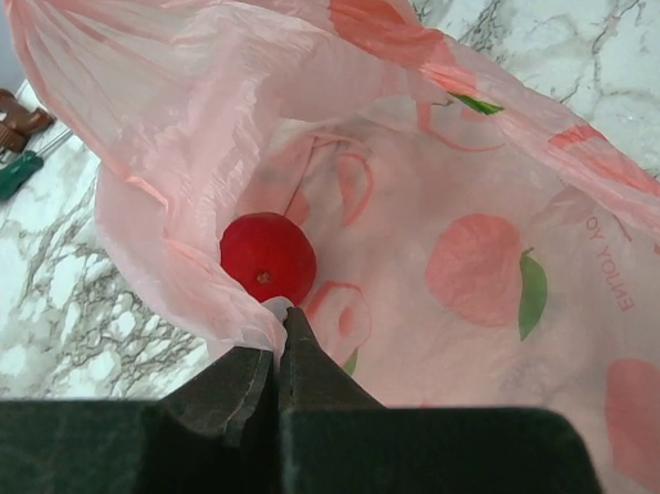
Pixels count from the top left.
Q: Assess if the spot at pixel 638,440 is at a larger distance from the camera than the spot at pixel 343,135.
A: nope
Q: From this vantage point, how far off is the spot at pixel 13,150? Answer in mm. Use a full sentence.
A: From the look of it, the spot at pixel 13,150 is 543 mm from the camera.
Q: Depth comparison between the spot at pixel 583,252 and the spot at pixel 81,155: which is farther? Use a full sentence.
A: Of the spot at pixel 583,252 and the spot at pixel 81,155, the one farther from the camera is the spot at pixel 81,155.
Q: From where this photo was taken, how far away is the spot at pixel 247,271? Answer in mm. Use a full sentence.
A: The depth at the spot at pixel 247,271 is 316 mm.
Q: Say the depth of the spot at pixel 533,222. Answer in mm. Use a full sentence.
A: From the viewpoint of this photo, the spot at pixel 533,222 is 319 mm away.
